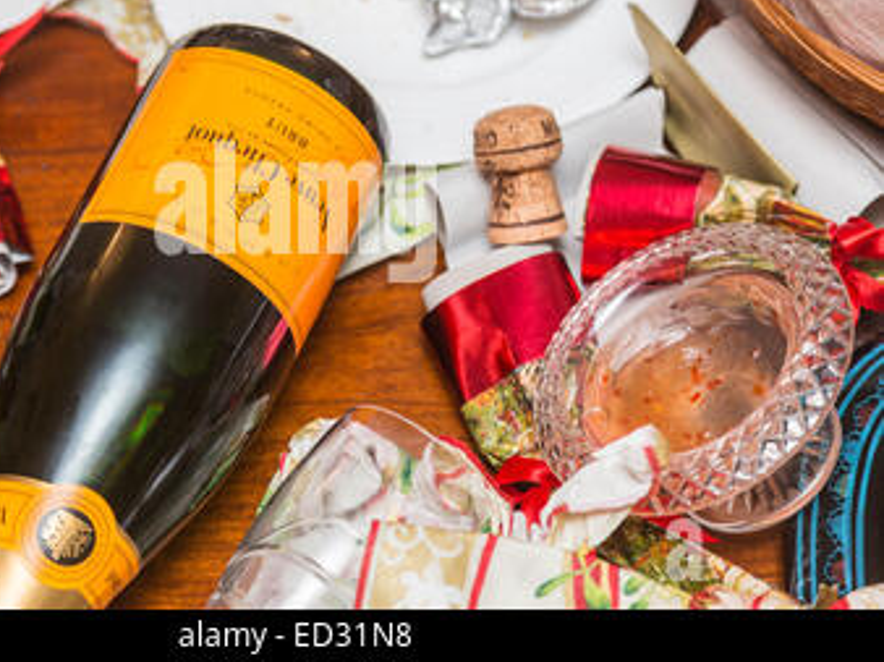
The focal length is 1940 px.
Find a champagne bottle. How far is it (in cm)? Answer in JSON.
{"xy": [166, 315], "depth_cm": 64.1}
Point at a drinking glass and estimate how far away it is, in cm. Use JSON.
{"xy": [710, 372], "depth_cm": 66.3}
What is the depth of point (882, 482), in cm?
64.6
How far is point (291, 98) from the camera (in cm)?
66.7
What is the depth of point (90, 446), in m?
0.631
